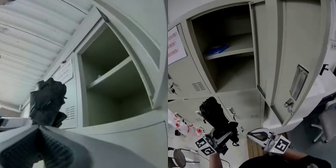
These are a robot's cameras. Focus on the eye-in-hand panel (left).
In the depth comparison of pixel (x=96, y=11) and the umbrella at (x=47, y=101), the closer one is the umbrella at (x=47, y=101).
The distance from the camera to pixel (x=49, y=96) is 8.9 inches.
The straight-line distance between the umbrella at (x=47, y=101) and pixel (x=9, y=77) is 111.3 inches.
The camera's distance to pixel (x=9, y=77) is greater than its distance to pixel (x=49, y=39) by 24.0 inches.
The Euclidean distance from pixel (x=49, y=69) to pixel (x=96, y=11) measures 58.1 inches.
